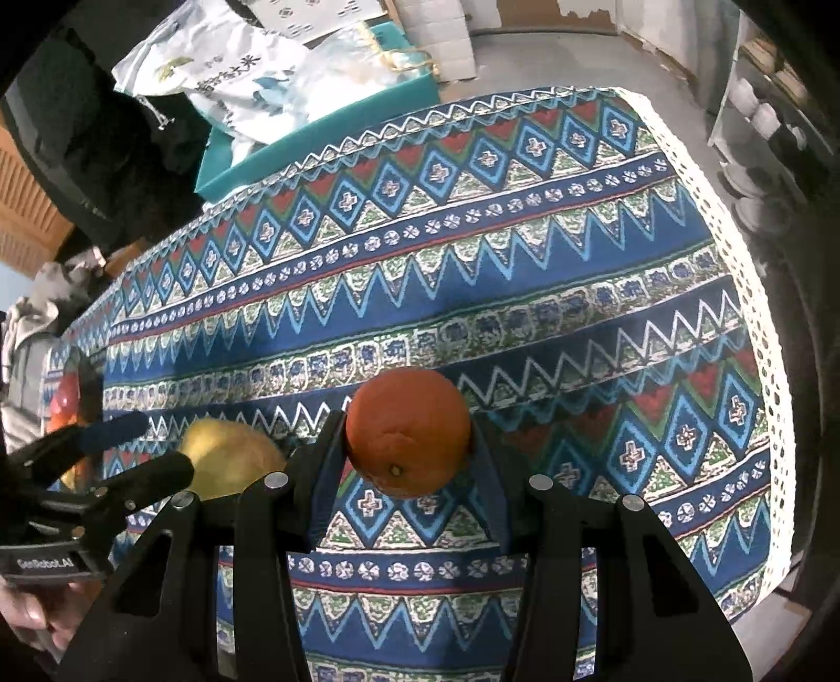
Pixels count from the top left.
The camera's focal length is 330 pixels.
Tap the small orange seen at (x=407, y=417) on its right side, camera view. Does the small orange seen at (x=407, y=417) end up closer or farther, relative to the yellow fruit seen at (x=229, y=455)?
closer
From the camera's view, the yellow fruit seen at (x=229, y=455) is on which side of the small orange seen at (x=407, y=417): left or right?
left
